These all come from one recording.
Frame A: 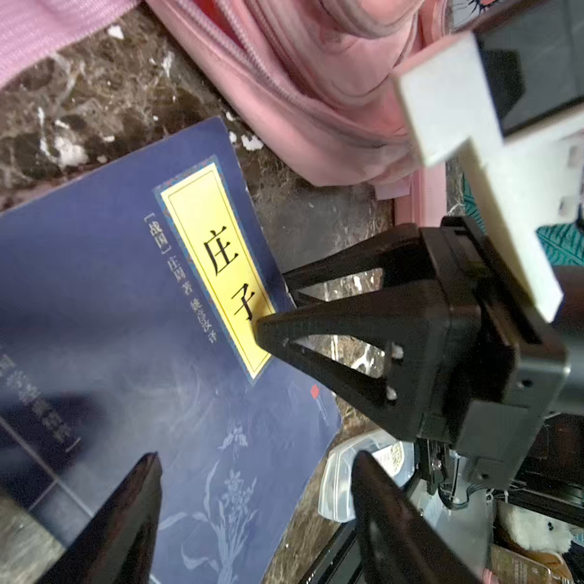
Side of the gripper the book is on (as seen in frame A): left
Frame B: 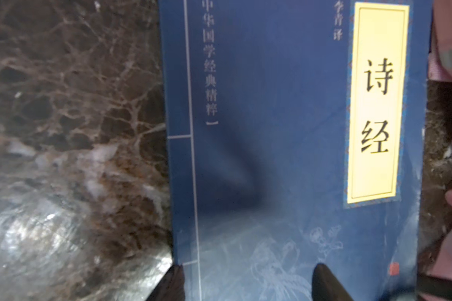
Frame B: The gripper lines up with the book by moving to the right.
